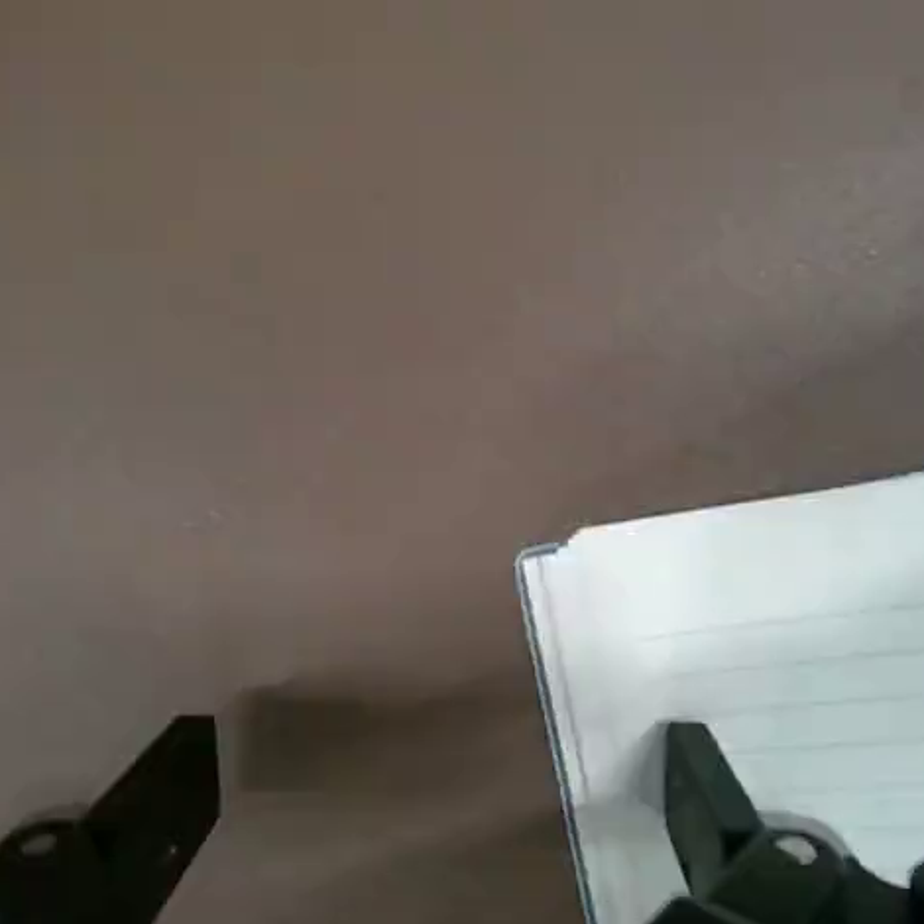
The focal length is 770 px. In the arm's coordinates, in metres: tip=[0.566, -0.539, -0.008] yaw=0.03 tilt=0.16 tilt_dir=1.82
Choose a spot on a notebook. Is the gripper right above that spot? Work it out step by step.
Notebook: pixel (889, 647)
Spot straight below the gripper: (444, 730)
Offset right in the image ≈ 0.083 m
Offset up in the image ≈ 0.020 m
Image right, in the arm's axes = (cos(yaw), sin(yaw)) = (cos(0.03), sin(0.03)) = (1.000, 0.030)
Image up, in the arm's axes = (-sin(yaw), cos(yaw)) = (-0.030, 1.000)
Move = offset right × image right + offset up × image up = 0.083 × (1.000, 0.030) + 0.020 × (-0.030, 1.000) = (0.082, 0.022) m
Goal = tip + move = (0.566, -0.539) + (0.082, 0.022) = (0.648, -0.517) m
Length of the move = √(0.082² + 0.022²) = 0.085 m
Lined up (within 0.02 m)? 0.085 ≥ 0.02, so no
